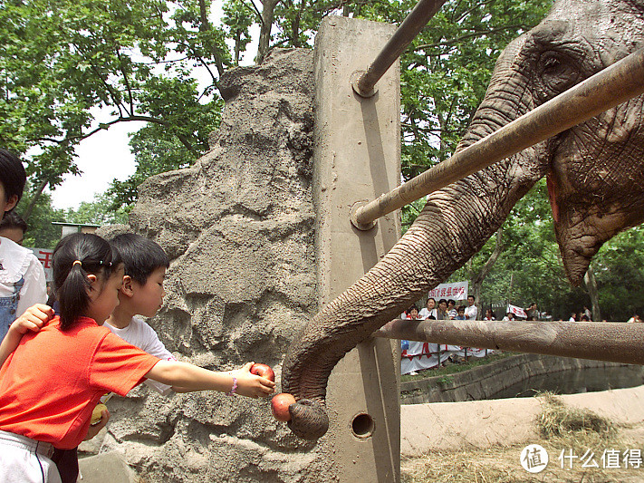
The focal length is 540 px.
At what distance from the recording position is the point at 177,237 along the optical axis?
318cm

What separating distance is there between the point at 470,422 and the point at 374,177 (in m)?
3.31

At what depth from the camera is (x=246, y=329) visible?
2.83 meters

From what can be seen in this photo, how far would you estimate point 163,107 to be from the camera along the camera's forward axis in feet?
32.9

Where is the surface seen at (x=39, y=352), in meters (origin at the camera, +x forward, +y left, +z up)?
(1.55, 0.82, -0.32)

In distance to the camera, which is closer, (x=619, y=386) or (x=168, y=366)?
(x=168, y=366)

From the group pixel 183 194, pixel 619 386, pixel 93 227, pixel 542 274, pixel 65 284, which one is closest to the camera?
pixel 65 284

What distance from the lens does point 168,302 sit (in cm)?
314

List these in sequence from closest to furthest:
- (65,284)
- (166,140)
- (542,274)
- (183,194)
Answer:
1. (65,284)
2. (183,194)
3. (166,140)
4. (542,274)

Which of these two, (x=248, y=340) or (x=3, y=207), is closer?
(x=3, y=207)

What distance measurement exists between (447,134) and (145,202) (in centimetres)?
711

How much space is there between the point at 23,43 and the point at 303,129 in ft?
24.1

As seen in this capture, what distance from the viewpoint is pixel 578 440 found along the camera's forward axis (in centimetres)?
526

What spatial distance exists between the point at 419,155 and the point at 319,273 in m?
6.24

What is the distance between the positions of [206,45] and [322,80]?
27.5 ft

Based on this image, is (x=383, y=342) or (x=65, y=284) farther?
(x=383, y=342)

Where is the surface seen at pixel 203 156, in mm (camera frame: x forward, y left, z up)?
(3389, 744, 533)

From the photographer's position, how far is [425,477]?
163 inches

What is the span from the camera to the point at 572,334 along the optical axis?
149cm

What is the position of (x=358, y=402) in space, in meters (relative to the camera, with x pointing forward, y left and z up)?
(2.76, -0.18, -0.82)

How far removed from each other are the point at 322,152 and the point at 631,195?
1506mm

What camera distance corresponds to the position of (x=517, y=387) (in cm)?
1234

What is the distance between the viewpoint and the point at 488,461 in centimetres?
459
